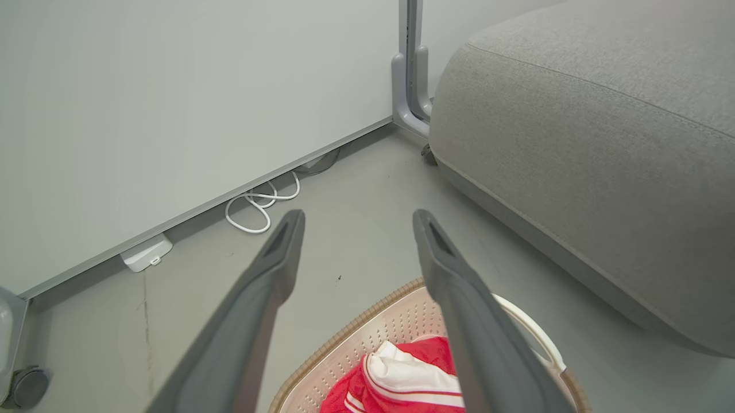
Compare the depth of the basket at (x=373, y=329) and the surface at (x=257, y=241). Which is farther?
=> the surface at (x=257, y=241)
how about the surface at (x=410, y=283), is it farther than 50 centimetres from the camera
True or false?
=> false
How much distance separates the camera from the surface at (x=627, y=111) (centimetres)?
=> 29.9 centimetres
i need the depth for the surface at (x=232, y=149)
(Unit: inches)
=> 23.5 inches
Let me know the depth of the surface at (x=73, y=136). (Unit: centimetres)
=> 42.8 centimetres
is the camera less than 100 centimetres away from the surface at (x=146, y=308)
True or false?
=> true
